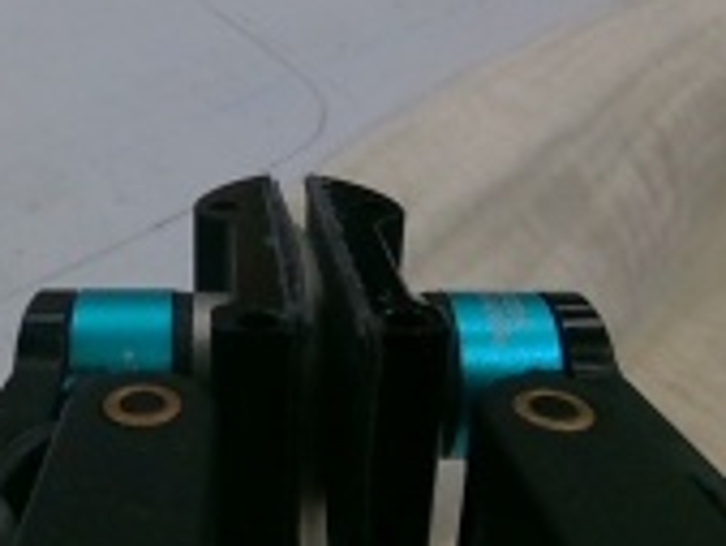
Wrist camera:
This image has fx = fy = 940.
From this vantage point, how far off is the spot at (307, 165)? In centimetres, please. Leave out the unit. 24.1
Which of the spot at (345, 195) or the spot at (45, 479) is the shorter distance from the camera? spot at (45, 479)
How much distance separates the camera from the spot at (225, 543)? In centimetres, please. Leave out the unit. 8.2
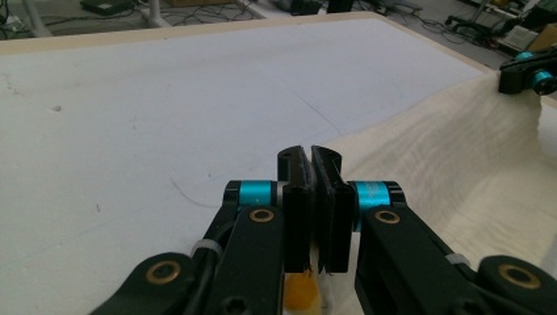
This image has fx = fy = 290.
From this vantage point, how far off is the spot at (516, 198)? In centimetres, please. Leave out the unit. 22.7
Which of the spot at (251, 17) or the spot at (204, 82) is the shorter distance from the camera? spot at (204, 82)
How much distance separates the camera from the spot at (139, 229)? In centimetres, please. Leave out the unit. 15.6
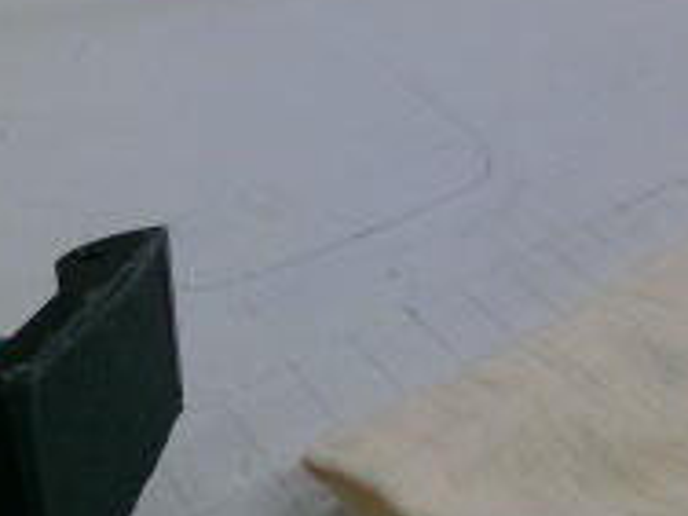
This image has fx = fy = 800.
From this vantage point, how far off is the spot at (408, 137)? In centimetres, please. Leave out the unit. 29.1
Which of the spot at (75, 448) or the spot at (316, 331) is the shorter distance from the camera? spot at (75, 448)
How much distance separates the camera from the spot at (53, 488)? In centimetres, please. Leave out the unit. 6.9
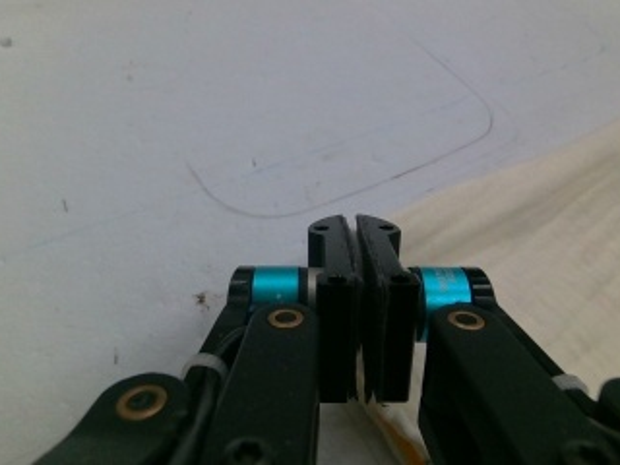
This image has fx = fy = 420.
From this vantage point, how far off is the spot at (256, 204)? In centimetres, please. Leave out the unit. 14.9
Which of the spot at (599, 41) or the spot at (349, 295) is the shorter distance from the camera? spot at (349, 295)
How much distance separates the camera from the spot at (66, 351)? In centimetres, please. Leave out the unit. 11.0
